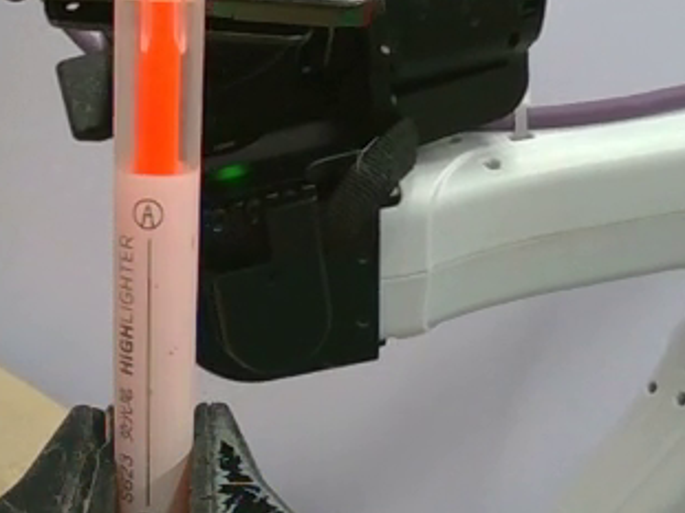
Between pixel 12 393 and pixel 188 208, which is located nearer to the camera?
pixel 188 208

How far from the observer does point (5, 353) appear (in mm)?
753

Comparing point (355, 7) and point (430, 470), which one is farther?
point (430, 470)

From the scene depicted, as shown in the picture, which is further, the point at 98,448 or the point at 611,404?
the point at 611,404

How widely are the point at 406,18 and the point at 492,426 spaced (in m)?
0.54

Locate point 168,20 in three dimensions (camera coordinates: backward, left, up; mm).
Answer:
(-100, 19, 25)

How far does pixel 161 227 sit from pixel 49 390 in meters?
0.70

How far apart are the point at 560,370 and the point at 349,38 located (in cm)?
52.1

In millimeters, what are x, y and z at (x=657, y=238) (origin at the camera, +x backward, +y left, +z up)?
(-325, -101, 6)

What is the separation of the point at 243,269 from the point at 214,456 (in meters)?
0.15

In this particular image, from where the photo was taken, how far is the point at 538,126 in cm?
31.9

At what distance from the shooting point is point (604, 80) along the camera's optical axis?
68.9cm

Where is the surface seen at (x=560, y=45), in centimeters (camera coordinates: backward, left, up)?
(-68.6, -14.8, 14.7)

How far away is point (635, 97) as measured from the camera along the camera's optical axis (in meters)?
0.33

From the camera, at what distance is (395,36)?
0.860ft

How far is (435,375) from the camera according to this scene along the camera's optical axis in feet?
2.46

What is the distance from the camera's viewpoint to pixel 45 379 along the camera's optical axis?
75.6 centimetres

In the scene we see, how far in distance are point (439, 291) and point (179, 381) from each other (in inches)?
7.90

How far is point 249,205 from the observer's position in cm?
25.8

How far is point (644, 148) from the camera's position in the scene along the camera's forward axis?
31.2 centimetres

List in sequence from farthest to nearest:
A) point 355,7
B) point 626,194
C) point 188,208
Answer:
point 626,194 → point 355,7 → point 188,208

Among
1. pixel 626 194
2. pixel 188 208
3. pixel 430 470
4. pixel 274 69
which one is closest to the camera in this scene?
pixel 188 208

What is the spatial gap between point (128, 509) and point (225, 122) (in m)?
0.17
